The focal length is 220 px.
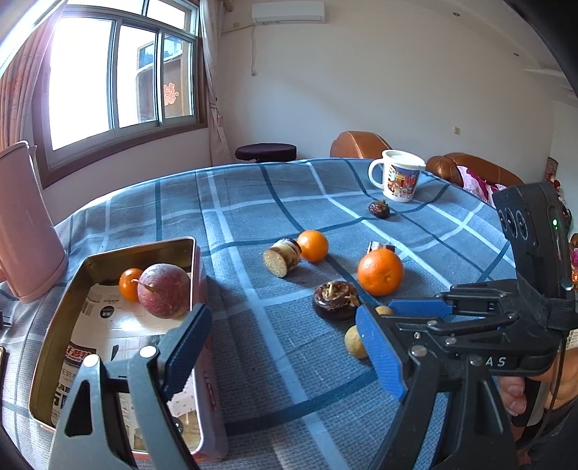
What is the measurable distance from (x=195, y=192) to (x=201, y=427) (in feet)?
1.187

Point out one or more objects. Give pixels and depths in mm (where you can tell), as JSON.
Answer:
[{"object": "metal tin", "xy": [61, 318]}, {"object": "passion fruit", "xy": [164, 291], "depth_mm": 157}, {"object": "small orange", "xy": [129, 285], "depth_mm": 174}]

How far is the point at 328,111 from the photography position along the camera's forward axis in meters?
2.042

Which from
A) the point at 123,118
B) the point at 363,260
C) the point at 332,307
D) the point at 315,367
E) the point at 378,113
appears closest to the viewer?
the point at 315,367

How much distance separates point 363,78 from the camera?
1753 millimetres

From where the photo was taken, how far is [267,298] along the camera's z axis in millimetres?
206

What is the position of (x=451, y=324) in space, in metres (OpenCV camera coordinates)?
(0.105, 0.048, 0.101)

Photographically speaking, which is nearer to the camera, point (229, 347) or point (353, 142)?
point (229, 347)

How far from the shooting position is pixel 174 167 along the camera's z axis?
5.302 feet

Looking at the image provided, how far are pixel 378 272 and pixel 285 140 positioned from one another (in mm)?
2434

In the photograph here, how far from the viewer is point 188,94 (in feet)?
5.519

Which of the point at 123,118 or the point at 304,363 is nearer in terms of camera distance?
the point at 304,363

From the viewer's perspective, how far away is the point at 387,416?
10.6 centimetres

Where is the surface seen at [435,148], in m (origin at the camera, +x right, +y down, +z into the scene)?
(1.857, -1.196, 2.011)

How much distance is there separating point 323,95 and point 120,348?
2.561 metres

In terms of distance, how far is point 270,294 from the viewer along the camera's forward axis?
212 millimetres

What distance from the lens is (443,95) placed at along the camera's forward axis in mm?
1608

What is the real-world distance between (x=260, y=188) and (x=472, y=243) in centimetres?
40.8
